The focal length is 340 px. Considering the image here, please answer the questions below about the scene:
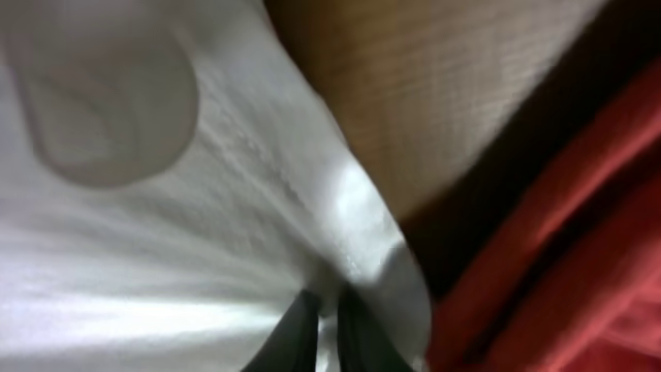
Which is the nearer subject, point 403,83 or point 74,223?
point 403,83

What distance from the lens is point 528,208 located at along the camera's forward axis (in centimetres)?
6.2

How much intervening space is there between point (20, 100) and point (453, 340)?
0.102 m

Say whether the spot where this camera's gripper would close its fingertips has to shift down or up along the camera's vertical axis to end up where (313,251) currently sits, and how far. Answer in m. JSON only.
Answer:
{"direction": "up", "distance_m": 0.019}

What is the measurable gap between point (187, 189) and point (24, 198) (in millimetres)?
38

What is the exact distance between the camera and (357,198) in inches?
2.83

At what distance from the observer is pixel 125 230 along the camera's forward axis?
0.261 feet

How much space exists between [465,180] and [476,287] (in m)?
0.024

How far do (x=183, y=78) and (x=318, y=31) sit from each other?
25 millimetres

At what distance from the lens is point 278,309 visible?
98mm

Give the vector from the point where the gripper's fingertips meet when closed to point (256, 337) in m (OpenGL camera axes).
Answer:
(-0.022, -0.013, -0.010)

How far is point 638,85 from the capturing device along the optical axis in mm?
50

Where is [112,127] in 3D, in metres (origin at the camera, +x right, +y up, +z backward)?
(-0.041, 0.011, -0.063)

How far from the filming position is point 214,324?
0.102 m

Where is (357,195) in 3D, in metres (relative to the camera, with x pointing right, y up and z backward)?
(0.006, -0.002, -0.072)

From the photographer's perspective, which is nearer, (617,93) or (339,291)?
(617,93)

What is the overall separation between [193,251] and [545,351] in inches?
3.07

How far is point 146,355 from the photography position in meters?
0.107

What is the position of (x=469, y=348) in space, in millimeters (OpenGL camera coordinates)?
(32, -37, -76)

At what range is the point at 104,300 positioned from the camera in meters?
0.093

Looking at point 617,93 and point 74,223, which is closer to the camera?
point 617,93

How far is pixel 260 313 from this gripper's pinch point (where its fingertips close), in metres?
0.020

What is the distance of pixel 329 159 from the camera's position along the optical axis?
67 mm

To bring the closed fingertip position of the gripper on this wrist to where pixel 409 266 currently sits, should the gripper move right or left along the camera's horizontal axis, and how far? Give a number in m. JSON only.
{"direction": "right", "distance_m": 0.020}

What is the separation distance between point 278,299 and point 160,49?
0.069 metres
